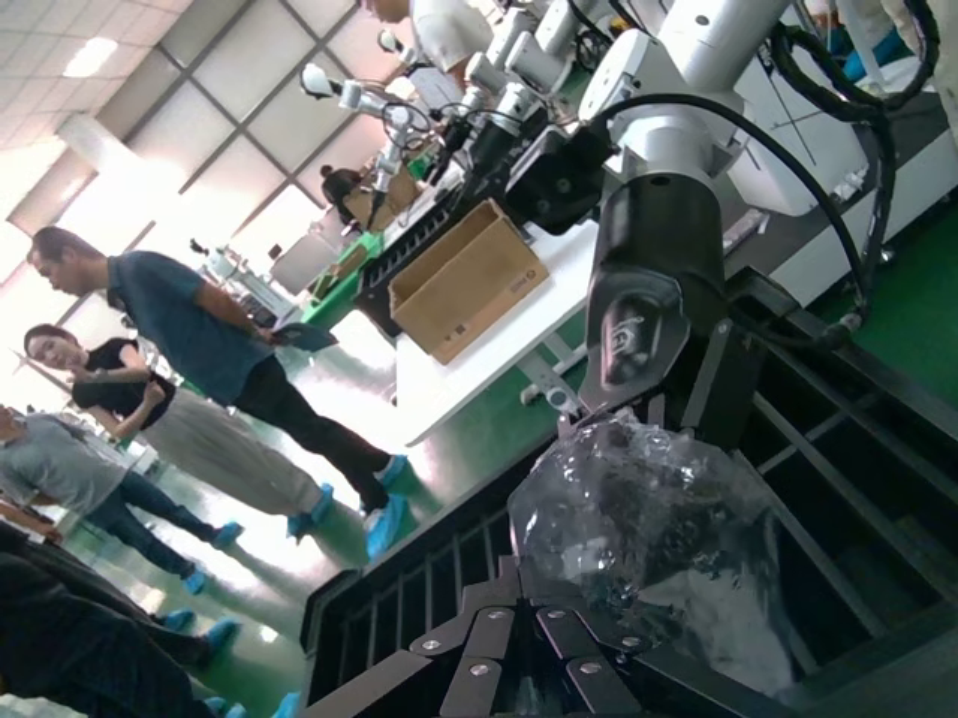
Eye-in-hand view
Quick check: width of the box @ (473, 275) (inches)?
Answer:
11.8 inches
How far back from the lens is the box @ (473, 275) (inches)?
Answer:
46.2 inches
